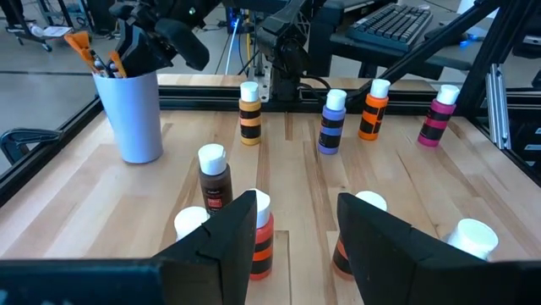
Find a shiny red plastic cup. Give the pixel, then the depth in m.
Shiny red plastic cup not visible.

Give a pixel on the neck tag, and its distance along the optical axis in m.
Not visible.

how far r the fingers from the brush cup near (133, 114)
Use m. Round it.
0.32

